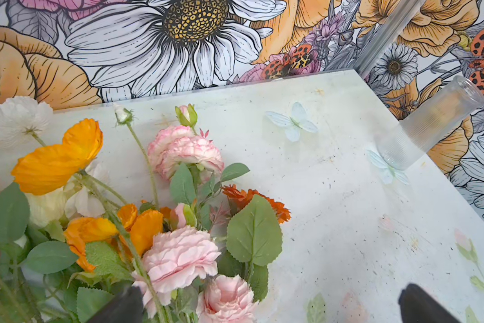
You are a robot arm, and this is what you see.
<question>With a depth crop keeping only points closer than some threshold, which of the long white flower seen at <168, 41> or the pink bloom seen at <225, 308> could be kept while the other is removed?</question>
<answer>the pink bloom</answer>
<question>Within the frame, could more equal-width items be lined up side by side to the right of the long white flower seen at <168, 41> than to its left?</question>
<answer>yes</answer>
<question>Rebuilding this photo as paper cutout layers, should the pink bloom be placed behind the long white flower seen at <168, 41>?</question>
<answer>no</answer>
